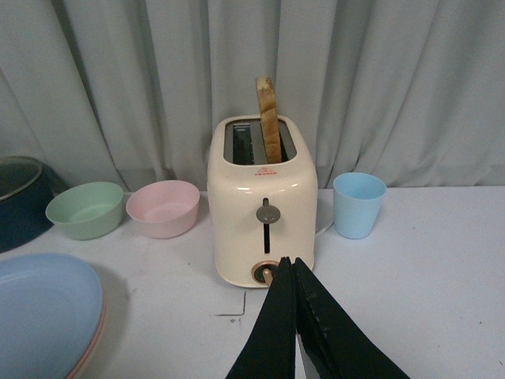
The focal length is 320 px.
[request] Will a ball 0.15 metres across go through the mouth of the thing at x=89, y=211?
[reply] no
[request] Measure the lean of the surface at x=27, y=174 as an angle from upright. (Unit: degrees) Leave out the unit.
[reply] 89
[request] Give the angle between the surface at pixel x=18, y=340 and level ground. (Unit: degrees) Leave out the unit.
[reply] 2
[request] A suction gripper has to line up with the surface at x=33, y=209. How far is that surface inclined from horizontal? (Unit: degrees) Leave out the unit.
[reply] 88
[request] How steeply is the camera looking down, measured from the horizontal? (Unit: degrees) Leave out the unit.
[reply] 34
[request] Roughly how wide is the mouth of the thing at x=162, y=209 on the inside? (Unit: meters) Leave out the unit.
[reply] 0.11
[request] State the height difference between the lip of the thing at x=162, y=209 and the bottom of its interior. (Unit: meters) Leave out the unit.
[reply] 0.04
